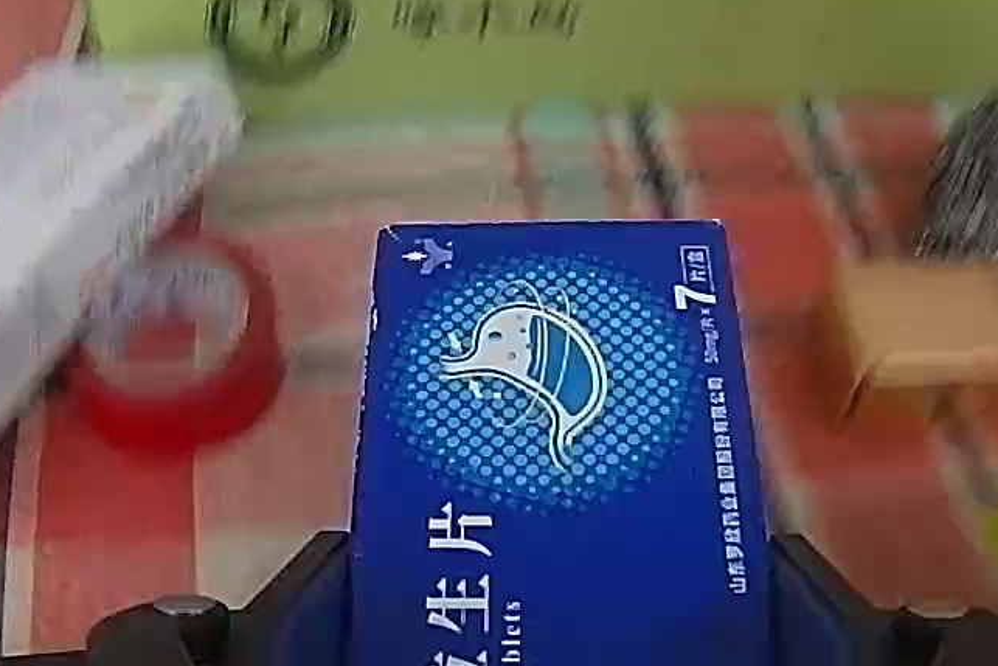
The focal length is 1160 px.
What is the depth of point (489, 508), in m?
0.141
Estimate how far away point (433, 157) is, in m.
0.288
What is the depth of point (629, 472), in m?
0.144
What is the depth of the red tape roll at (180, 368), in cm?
23.7
